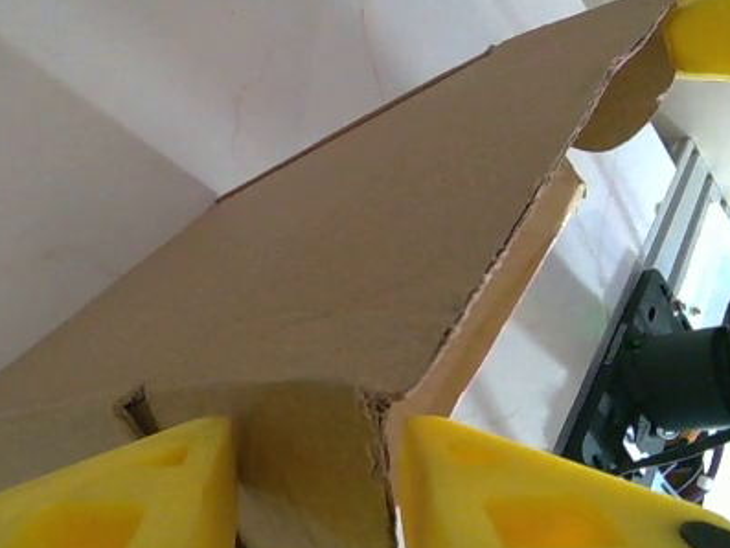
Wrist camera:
(1) Using the camera on the wrist, should the hand be nudged up or down to point right at the box at pixel column 335, row 300?
Solution: up
